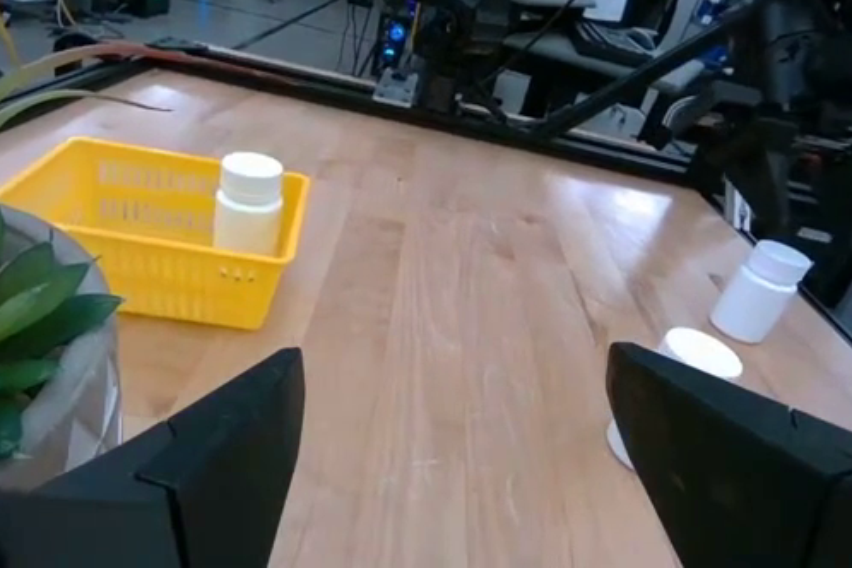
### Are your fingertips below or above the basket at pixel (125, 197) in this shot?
below

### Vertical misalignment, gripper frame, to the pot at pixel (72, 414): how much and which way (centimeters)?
down by 0.7

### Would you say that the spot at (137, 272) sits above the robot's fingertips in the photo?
yes

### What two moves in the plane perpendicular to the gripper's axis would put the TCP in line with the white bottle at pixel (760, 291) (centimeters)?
right by 24.7, down by 9.7

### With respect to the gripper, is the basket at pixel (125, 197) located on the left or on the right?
left

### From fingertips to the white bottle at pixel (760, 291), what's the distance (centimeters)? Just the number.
37.9

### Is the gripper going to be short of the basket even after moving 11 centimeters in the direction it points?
yes

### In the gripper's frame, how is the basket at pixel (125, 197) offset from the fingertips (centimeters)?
left by 19.0, down by 2.5, forward by 25.4

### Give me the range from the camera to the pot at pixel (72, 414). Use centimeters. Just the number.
10.4

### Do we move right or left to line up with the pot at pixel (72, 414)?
left

